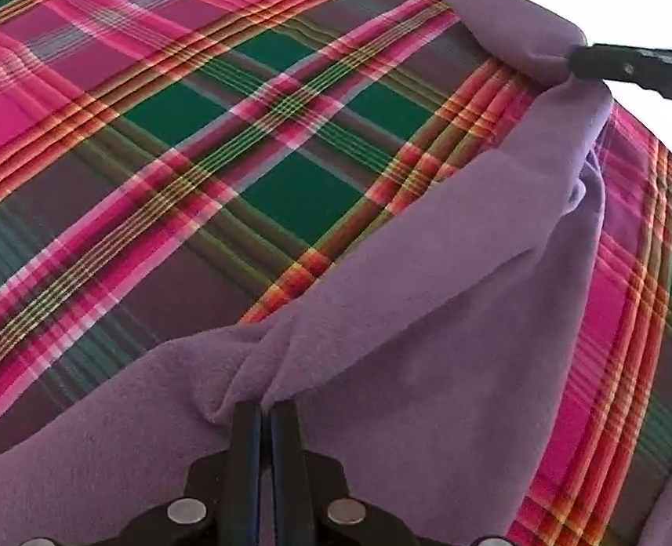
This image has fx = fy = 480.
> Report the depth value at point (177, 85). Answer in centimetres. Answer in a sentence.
I'd say 21.4 centimetres.
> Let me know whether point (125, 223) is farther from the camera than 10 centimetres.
yes
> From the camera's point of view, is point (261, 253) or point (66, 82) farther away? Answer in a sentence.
I'd go with point (66, 82).
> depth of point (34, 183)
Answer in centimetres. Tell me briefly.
16.9 centimetres.
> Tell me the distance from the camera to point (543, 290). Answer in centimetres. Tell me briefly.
Estimated at 18.7 centimetres.
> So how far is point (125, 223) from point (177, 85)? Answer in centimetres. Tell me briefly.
8.6 centimetres or so.
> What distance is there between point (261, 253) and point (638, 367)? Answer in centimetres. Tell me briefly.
Looks like 17.4 centimetres.
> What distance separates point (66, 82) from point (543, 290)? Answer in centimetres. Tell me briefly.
roughly 24.5 centimetres
